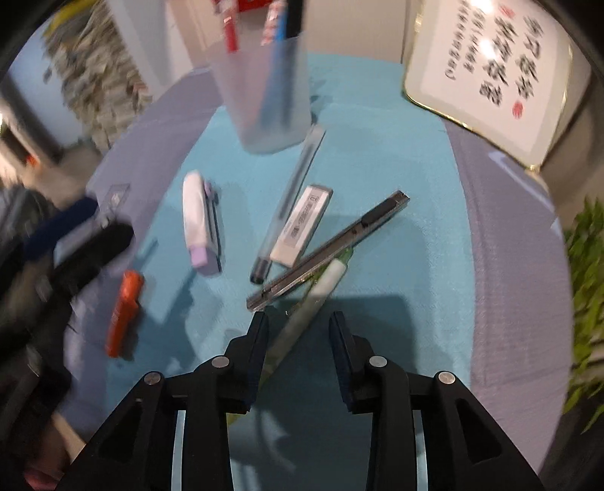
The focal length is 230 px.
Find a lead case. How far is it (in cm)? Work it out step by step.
Pixel: (302, 226)
Edge pixels: (288, 218), (314, 231)
Apparent size = sqrt((314 - 288)**2 + (231 - 218)**2) = 29 px
Real size ~ 1.8 cm
Distance from the camera = focal length * real size / apparent size = 230 * 1.8 / 29 = 14.3 cm
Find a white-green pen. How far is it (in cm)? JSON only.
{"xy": [313, 302], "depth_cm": 12.5}
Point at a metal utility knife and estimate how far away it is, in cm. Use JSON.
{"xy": [332, 249], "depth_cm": 13.3}
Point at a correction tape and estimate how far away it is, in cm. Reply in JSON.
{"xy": [198, 218], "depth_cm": 13.4}
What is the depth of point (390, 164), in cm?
16.6
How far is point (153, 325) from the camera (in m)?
0.132
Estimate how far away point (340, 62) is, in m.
0.254
